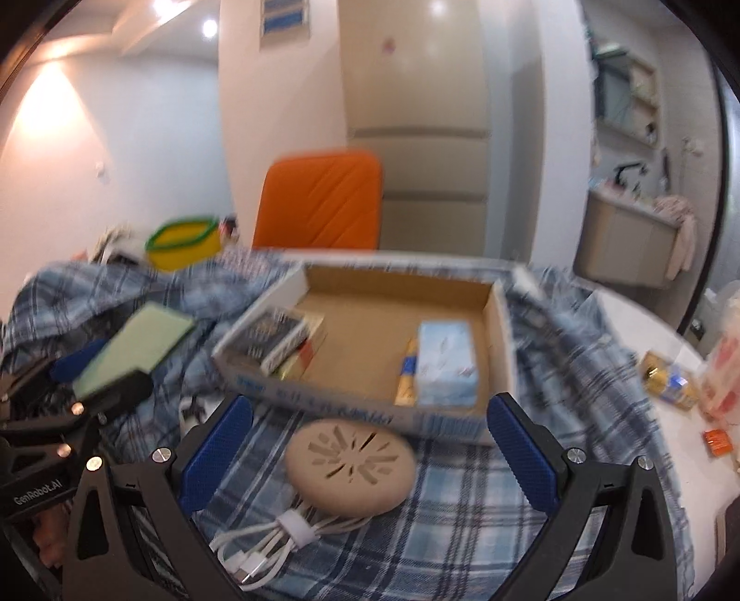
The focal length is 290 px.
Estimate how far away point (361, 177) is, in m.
0.469
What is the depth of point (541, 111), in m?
0.764
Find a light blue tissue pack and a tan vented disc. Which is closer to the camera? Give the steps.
Light blue tissue pack: at (447, 365), depth ~ 18.9 cm
Tan vented disc: at (349, 467), depth ~ 14.8 cm
Compare the depths: 14.8 < 18.9
Closer: tan vented disc
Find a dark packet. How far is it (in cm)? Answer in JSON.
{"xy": [278, 333], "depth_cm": 22.8}
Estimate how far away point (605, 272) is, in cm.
103.8
